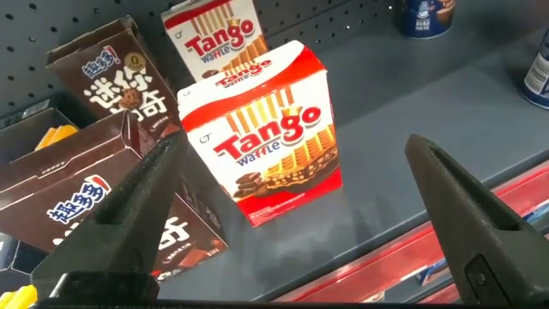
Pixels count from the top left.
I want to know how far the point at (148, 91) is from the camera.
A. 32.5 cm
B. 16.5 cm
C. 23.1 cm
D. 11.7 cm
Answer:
A. 32.5 cm
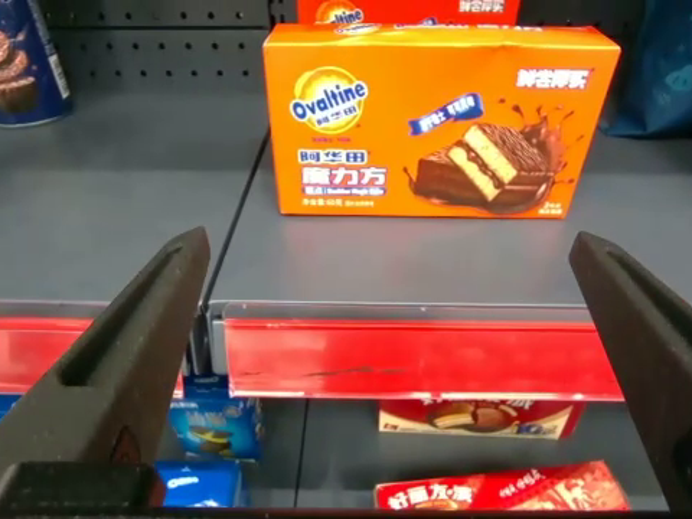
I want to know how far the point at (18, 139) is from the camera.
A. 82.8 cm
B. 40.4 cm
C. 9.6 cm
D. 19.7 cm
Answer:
B. 40.4 cm
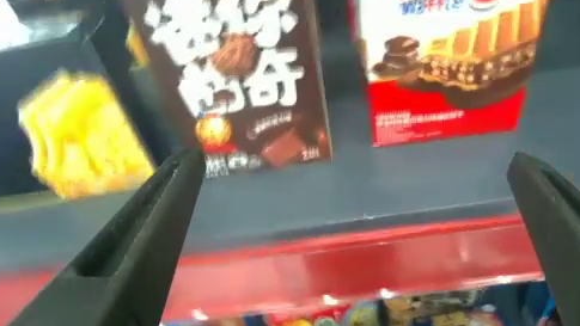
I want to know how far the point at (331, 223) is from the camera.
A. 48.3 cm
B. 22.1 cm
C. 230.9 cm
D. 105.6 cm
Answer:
B. 22.1 cm
